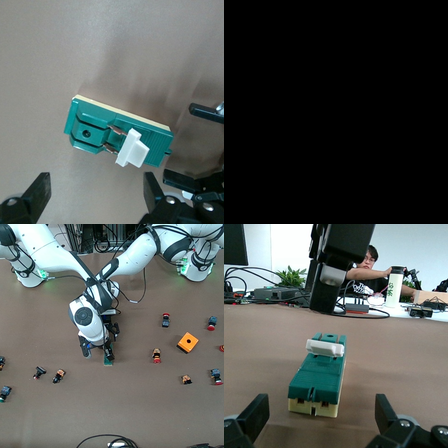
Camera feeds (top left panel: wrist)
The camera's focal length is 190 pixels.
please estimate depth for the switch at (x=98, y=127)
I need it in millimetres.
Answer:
About 185 millimetres
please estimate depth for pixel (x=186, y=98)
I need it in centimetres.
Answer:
About 20.9 centimetres
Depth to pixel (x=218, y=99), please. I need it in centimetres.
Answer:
About 20.5 centimetres
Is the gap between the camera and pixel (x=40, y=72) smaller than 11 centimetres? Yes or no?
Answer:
No
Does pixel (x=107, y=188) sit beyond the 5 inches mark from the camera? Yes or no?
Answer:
Yes
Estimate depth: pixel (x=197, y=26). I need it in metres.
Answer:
About 0.186 metres
